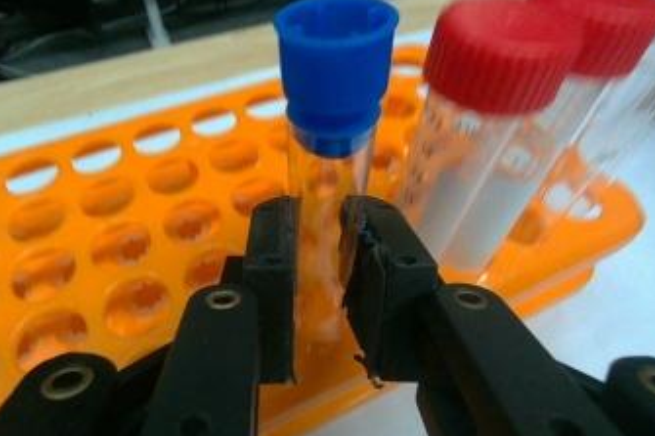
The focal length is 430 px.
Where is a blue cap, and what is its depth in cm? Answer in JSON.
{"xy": [335, 28], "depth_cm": 6.0}
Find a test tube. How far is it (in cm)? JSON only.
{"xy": [483, 151], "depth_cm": 7.2}
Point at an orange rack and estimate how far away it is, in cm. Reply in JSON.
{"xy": [43, 253], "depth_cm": 12.8}
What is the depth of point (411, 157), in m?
0.083
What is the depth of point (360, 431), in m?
0.137
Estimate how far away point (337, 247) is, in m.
0.079
